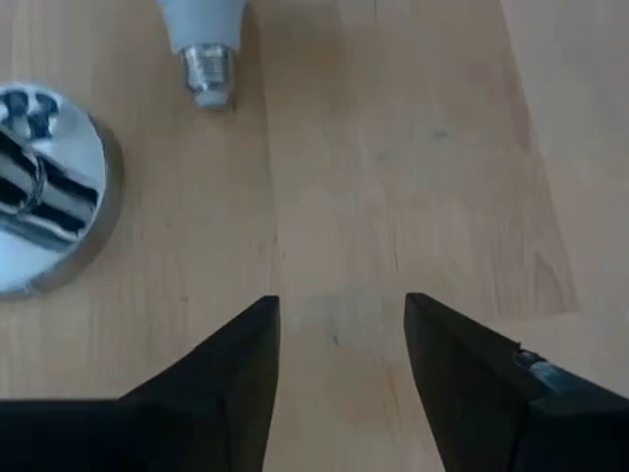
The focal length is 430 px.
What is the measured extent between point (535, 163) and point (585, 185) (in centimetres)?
2.5

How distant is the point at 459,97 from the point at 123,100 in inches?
6.58

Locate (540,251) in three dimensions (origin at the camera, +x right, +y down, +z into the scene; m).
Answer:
(0.102, 0.007, 0.194)

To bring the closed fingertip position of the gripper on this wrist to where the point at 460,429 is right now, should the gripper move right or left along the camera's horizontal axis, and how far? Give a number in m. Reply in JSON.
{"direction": "right", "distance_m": 0.019}

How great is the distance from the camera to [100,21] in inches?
8.69

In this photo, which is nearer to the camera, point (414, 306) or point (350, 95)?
point (414, 306)

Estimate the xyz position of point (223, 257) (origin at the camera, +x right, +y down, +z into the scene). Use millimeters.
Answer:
(-41, 10, 190)

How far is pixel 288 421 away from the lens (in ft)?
0.566

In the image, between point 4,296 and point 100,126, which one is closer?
point 4,296

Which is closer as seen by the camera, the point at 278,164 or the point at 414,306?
the point at 414,306

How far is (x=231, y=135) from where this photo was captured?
205 millimetres

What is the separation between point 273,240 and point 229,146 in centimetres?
5.2

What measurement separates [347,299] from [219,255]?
0.199 feet

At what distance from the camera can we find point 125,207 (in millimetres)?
196

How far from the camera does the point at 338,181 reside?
0.657 feet

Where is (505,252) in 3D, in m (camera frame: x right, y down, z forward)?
(0.086, 0.007, 0.193)

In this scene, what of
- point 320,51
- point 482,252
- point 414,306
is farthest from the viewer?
point 320,51

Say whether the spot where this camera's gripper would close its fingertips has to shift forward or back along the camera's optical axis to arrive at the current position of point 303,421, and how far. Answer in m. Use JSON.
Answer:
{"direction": "forward", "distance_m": 0.063}

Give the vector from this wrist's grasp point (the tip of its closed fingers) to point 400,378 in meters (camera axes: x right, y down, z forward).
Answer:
(0.029, 0.039, 0.069)

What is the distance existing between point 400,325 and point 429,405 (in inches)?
3.70

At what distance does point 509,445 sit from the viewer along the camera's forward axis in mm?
63

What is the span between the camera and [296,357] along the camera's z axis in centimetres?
17.9

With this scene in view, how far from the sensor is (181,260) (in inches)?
7.44

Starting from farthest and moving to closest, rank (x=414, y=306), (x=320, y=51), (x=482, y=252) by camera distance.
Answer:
1. (x=320, y=51)
2. (x=482, y=252)
3. (x=414, y=306)

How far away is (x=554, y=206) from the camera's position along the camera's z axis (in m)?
0.199

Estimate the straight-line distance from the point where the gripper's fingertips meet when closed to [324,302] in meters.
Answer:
0.077

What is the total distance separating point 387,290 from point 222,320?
0.240 ft
